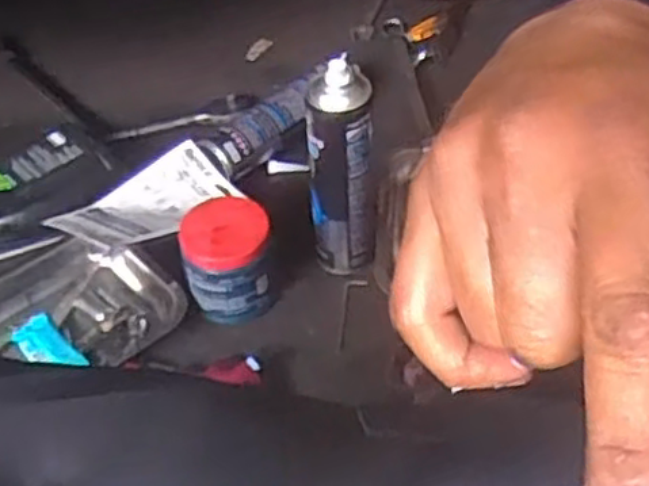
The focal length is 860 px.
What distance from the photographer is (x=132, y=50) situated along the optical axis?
1318mm

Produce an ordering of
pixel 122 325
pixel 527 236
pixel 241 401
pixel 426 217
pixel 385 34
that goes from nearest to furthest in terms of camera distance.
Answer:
pixel 527 236 → pixel 426 217 → pixel 241 401 → pixel 122 325 → pixel 385 34

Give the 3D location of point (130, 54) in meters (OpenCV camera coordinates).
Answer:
(-0.297, -0.289, 1.312)

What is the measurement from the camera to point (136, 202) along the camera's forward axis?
1010 millimetres

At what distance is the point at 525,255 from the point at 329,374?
2.212 ft

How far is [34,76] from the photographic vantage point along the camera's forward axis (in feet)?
4.080

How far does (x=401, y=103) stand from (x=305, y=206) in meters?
0.298

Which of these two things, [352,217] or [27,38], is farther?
[27,38]

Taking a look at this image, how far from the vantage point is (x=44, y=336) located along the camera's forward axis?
0.893 m

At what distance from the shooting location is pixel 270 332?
3.012 feet

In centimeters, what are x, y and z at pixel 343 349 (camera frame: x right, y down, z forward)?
(2.0, 10.9, 90.1)

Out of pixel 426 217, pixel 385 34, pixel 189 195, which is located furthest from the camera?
pixel 385 34

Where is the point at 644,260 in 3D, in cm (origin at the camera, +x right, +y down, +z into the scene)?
(7.2, 0.4, 19.4)

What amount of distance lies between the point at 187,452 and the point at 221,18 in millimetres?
1132

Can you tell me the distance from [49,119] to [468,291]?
1.031 m

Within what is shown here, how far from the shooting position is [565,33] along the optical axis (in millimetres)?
260

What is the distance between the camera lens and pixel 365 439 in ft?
1.149

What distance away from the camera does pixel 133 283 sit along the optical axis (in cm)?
97.6

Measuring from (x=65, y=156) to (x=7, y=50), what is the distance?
33.7cm

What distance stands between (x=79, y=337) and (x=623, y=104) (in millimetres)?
774

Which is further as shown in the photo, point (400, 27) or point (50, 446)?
point (400, 27)

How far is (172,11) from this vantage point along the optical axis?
137.6cm

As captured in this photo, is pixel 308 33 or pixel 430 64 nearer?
pixel 430 64
